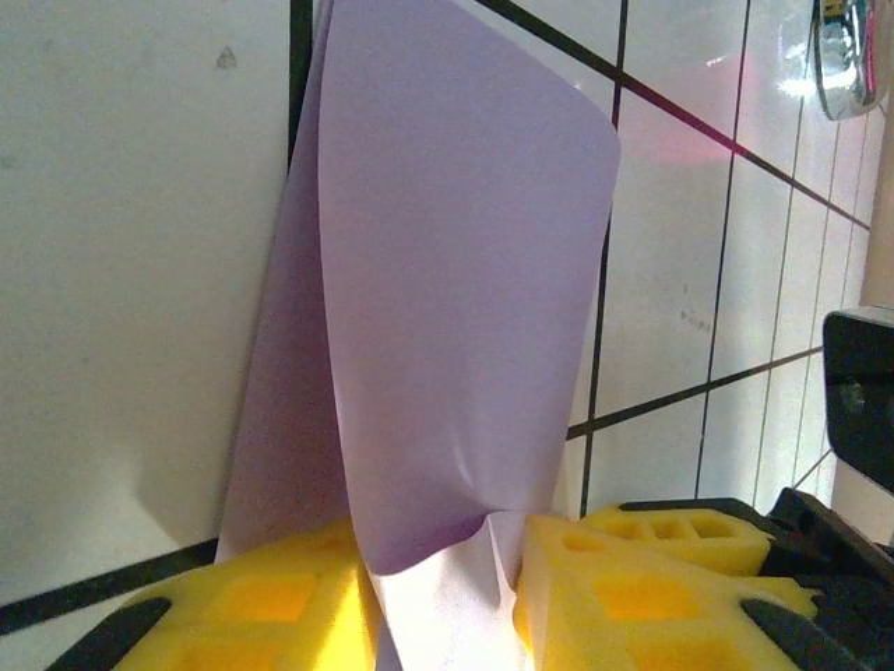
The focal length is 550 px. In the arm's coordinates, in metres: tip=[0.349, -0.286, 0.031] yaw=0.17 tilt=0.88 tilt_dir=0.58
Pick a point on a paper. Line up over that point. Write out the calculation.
Paper: at (457, 178)
Spot straight below the gripper: (400, 516)
Error right in the image ≈ 0.019 m
Error up in the image ≈ 0.064 m
Image right, in the arm's axes = (cos(yaw), sin(yaw)) = (cos(0.17), sin(0.17)) = (0.986, 0.169)
Image up, in the arm's axes = (-sin(yaw), cos(yaw)) = (-0.169, 0.986)
Move = error right × image right + error up × image up = 0.019 × (0.986, 0.169) + 0.064 × (-0.169, 0.986) = (0.008, 0.066) m
Target = tip + move = (0.349, -0.286) + (0.008, 0.066) = (0.357, -0.220) m
Distance to move = √(0.008² + 0.066²) = 0.066 m
Lined up before moving (within 0.02 m)? 0.066 ≥ 0.02, so no
